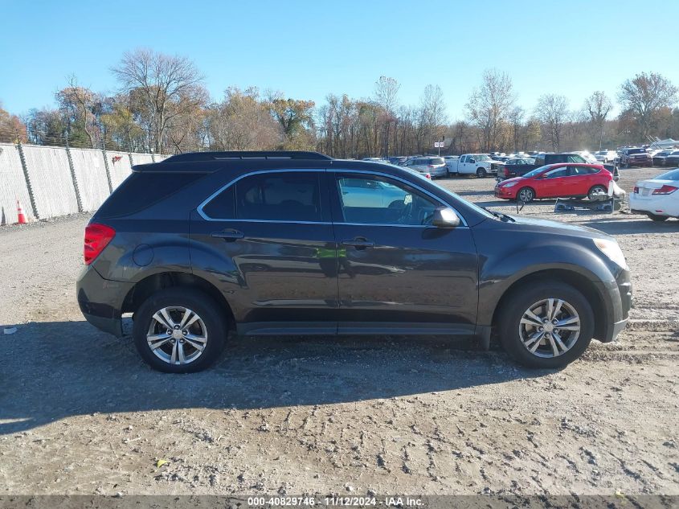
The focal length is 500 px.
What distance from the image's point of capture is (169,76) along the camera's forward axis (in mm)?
53906

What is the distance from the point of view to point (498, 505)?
278 centimetres

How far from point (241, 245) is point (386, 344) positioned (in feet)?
5.96

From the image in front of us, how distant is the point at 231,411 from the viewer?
3854 mm

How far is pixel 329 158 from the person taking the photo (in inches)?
186

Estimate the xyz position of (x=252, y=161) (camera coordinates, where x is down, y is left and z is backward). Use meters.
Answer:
(-0.86, 0.80, -4.63)

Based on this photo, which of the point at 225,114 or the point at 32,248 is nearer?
the point at 32,248

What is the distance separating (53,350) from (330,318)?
293 centimetres

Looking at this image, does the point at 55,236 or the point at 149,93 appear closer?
the point at 55,236

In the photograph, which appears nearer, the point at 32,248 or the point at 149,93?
the point at 32,248

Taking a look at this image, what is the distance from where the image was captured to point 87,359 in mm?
4902

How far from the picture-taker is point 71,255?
1060 cm

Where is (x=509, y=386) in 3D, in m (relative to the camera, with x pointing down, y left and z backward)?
(1.10, -1.42, -4.21)

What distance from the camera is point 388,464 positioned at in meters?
3.15

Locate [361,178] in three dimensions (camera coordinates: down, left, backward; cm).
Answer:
(-69, -20, -459)

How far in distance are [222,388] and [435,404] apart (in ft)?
5.75

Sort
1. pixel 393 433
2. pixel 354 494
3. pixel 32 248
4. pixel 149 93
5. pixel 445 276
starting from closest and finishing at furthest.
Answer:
pixel 354 494, pixel 393 433, pixel 445 276, pixel 32 248, pixel 149 93

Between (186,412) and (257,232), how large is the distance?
1.57m

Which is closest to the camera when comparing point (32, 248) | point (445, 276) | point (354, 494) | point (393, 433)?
point (354, 494)

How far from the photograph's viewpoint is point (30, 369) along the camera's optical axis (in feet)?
15.3

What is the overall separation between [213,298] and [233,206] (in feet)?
2.80

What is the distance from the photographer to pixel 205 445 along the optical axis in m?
3.39

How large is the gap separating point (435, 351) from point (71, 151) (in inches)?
783
